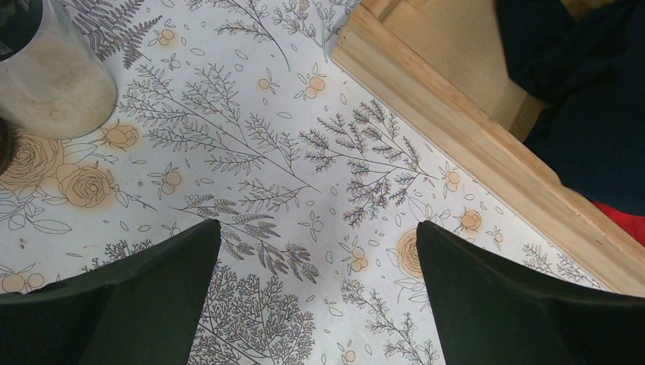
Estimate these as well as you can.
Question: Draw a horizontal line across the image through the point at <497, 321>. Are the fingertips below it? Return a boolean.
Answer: False

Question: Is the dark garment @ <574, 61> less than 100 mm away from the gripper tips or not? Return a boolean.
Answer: False

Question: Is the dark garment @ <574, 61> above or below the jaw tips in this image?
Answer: Above

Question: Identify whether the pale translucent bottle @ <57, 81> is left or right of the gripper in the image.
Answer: left

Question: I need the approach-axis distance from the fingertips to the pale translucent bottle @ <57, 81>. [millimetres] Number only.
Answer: 65

